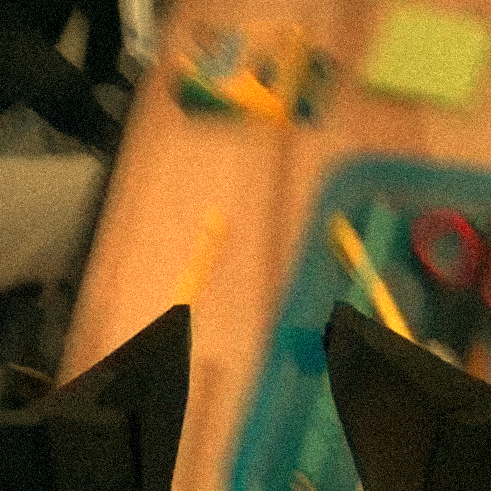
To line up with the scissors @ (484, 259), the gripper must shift right.
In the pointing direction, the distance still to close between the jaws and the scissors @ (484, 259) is 12.9 cm.
